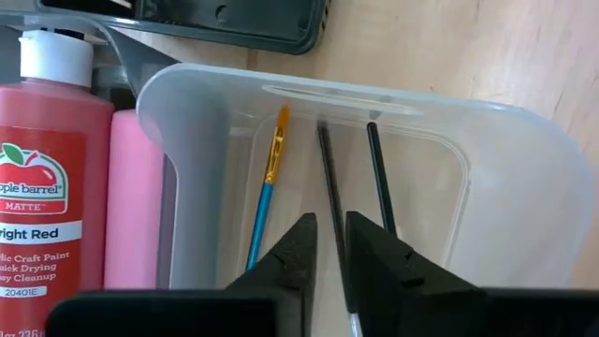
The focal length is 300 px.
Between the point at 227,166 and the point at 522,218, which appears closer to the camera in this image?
the point at 522,218

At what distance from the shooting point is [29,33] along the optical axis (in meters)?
0.139

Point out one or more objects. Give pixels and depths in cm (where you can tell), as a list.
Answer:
- thin black brush [328,171]: 17.0 cm
- blue brush [267,200]: 18.0 cm
- pink bottle [136,206]: 14.7 cm
- red paint bottle [42,188]: 13.3 cm
- clear tub [487,188]

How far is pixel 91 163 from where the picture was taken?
0.146 m

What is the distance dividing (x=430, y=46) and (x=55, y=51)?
17.7 centimetres

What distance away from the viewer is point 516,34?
0.446ft

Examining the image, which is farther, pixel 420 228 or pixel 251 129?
pixel 251 129

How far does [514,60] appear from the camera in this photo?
137mm

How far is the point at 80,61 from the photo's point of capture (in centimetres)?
14.4

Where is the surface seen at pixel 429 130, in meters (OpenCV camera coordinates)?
(0.064, -0.021, 0.152)

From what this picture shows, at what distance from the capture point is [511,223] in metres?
0.146

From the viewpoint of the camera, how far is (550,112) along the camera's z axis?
136mm

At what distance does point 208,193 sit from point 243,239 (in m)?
0.042

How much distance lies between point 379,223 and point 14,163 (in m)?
0.173

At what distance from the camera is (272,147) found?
17.4 cm

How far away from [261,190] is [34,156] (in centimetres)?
10.7

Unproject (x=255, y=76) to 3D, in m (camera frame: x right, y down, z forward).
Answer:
(-0.014, -0.029, 0.093)
